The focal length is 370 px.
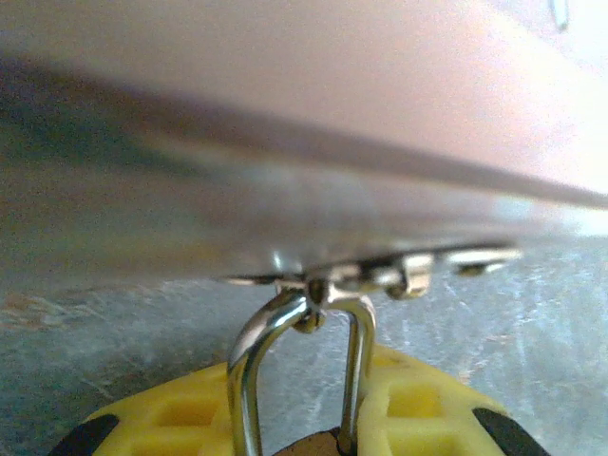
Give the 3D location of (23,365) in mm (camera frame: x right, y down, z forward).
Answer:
(-56, 27, 75)

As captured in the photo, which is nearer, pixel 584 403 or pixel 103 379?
pixel 103 379

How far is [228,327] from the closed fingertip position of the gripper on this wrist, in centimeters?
2.3

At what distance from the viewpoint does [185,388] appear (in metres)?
0.070

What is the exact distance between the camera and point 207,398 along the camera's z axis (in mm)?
68

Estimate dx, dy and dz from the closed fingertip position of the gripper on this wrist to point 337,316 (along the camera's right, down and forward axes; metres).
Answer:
(0.012, -0.005, 0.032)

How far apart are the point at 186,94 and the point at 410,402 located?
0.272 feet

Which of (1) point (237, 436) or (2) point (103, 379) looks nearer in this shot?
(1) point (237, 436)

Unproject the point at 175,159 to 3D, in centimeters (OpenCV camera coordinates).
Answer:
(-2.9, -1.6, 8.6)

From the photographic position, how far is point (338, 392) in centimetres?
7.0

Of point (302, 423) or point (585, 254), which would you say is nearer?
point (302, 423)

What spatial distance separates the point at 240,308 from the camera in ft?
0.343

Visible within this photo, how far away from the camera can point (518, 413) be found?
19.1cm

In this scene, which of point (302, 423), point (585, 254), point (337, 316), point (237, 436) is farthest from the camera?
point (585, 254)

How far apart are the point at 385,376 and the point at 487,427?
0.066 feet

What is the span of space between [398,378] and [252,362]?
0.029 metres

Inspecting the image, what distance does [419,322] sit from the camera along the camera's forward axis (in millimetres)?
151

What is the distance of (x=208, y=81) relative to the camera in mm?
94

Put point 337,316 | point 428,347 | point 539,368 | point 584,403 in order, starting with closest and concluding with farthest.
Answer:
point 337,316, point 428,347, point 539,368, point 584,403

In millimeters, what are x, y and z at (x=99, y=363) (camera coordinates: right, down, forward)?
(-45, 30, 82)

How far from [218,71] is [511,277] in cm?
18.7

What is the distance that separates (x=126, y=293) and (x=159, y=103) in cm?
4.5

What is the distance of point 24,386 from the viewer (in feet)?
0.244

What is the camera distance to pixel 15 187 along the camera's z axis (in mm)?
70

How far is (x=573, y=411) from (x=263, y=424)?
26.2 cm

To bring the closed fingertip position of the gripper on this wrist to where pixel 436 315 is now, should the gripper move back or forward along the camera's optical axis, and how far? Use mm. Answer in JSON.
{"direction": "forward", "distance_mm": 65}

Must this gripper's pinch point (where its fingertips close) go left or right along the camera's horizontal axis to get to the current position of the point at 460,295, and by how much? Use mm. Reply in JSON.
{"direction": "right", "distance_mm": 73}
